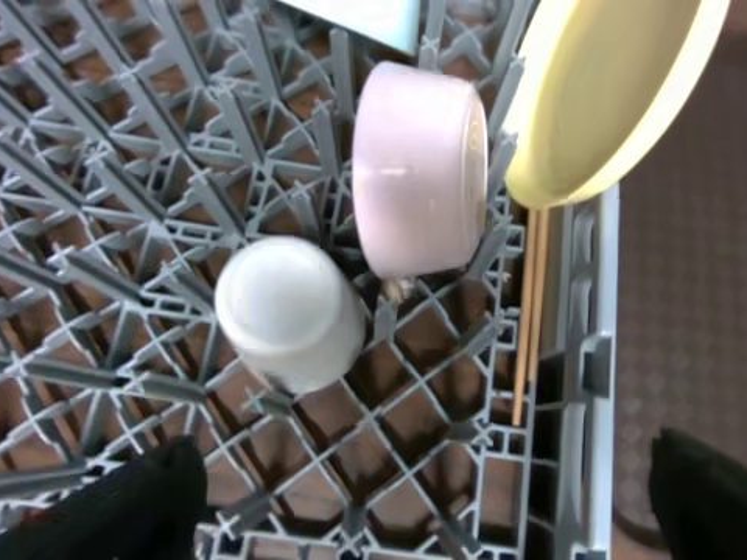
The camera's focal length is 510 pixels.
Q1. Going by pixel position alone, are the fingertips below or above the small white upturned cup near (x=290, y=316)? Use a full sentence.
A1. In the photo, the fingertips are below the small white upturned cup near (x=290, y=316).

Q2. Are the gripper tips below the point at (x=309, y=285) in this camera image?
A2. Yes.

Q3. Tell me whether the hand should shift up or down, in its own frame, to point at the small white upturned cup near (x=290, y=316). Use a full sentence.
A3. For pointing at the small white upturned cup near (x=290, y=316), the required vertical shift in the gripper frame is down.

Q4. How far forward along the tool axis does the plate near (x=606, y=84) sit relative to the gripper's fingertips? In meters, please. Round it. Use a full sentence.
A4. For the fingertips to be even with the plate near (x=606, y=84), the arm must advance 0.23m.

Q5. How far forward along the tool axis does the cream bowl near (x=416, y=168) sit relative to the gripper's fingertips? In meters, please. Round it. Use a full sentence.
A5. For the fingertips to be even with the cream bowl near (x=416, y=168), the arm must advance 0.17m.

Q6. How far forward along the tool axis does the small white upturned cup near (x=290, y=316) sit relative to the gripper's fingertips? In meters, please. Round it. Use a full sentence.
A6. For the fingertips to be even with the small white upturned cup near (x=290, y=316), the arm must advance 0.12m.

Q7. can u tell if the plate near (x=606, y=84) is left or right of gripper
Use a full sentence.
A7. In this image, the plate near (x=606, y=84) sits on the gripper's right.

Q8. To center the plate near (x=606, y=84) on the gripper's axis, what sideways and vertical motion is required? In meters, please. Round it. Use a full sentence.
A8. To line the gripper up with the plate near (x=606, y=84) in its own frame, it should move 0.10m to the right and 0.05m up.

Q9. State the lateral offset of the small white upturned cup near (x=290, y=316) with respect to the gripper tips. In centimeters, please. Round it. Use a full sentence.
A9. The left-right offset of the small white upturned cup near (x=290, y=316) with respect to the end effector is 6cm to the left.

